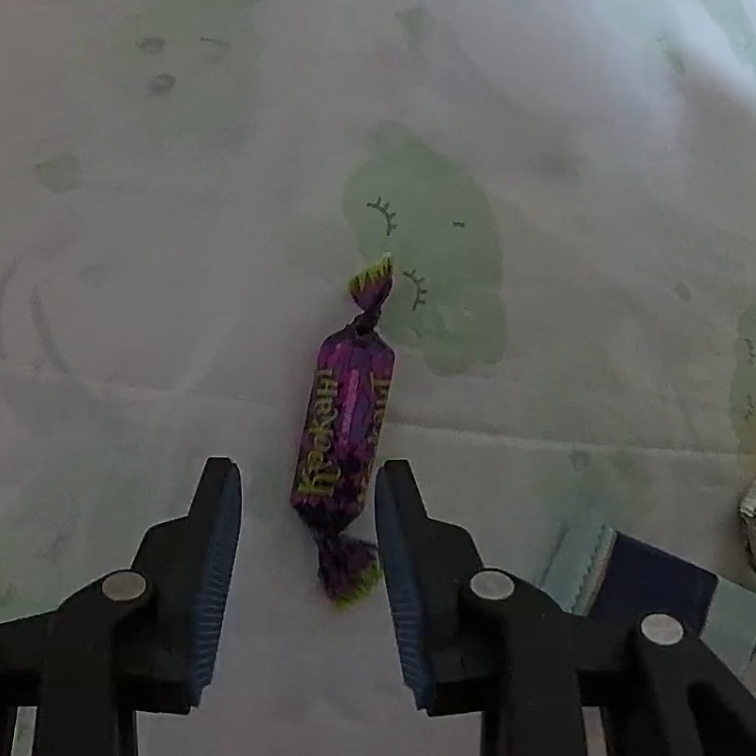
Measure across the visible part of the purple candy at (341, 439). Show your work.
Physical size ≈ 8.5 cm
Edges: (330, 600), (354, 277)
Size in the image = √((354 − 330)² + (600 − 277)²) = 324 px
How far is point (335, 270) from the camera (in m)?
0.150
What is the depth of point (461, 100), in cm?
16.4
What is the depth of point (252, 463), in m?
0.140
